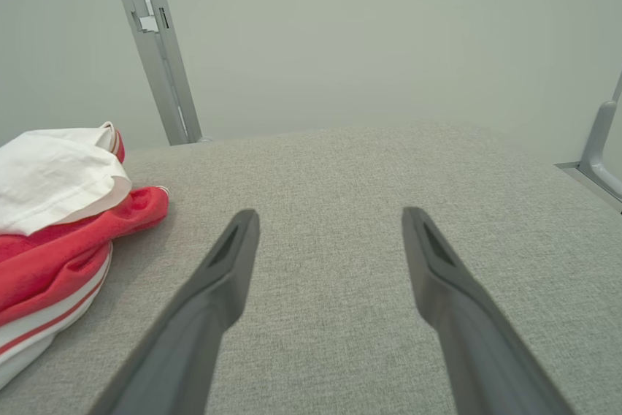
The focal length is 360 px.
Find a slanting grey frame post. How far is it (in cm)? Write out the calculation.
Location: (157, 42)
Edge pixels: (134, 39), (173, 28)
Span in the image = sqrt((173 - 134)^2 + (39 - 28)^2) = 41 px
Actual span ≈ 7.7 cm
Depth = focal length * actual span / span in the image = 360 * 7.7 / 41 = 67.6 cm
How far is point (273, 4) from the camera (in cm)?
67.0
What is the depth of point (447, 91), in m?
0.799
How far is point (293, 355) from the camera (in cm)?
20.5
